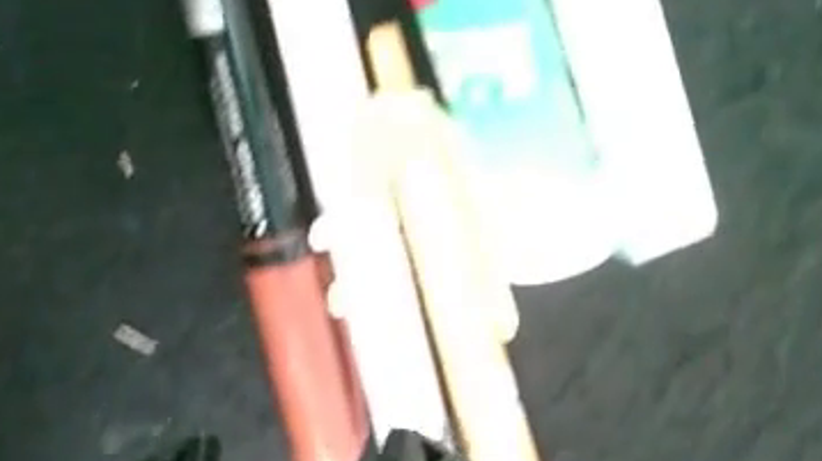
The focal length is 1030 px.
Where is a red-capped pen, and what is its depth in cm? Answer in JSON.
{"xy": [228, 136], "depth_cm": 17.4}
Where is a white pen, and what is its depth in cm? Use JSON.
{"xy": [306, 102], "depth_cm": 17.3}
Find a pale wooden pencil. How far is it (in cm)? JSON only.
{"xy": [467, 333], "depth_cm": 18.3}
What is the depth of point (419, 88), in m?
0.178
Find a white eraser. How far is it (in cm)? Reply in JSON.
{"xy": [623, 58], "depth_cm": 17.7}
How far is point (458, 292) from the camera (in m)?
0.181
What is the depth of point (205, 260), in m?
0.183
